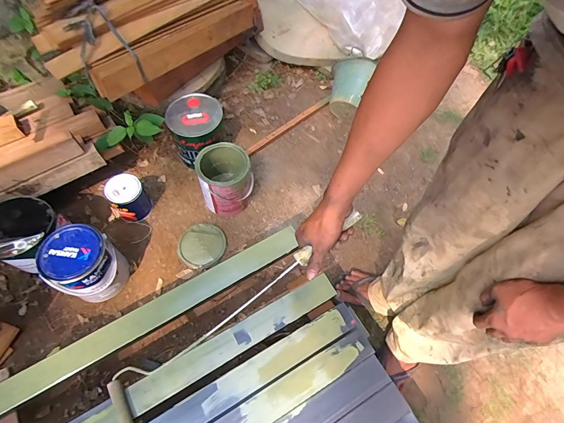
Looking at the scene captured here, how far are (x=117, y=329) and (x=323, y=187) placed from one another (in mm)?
768

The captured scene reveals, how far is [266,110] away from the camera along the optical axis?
4.449 ft

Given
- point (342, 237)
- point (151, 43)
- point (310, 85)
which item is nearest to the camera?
point (342, 237)

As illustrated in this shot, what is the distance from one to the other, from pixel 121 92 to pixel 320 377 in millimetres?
930

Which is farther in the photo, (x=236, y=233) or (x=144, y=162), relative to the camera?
(x=144, y=162)

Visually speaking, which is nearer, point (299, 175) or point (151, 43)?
point (151, 43)

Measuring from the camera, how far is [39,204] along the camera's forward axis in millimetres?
964

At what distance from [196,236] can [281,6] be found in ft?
3.74

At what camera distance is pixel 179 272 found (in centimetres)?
104.3

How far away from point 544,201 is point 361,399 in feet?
1.56

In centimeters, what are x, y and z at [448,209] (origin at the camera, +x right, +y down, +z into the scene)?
(30.5, -0.3, 60.3)

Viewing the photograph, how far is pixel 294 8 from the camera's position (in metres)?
1.53

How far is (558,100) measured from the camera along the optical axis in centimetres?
40.7

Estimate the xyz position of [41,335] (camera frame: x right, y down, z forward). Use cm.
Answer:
(-69.2, 35.8, 95.1)

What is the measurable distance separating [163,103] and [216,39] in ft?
0.97

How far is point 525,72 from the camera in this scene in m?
0.44

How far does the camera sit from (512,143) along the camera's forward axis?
0.48 metres

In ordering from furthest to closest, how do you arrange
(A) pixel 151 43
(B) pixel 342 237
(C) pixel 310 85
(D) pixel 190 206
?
1. (C) pixel 310 85
2. (D) pixel 190 206
3. (A) pixel 151 43
4. (B) pixel 342 237

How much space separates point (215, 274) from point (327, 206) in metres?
0.37

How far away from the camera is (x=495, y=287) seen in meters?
0.53

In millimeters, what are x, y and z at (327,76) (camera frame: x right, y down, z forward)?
(204, -602, 1469)

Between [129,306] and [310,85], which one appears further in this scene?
[310,85]

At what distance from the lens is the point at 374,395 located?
2.130 feet
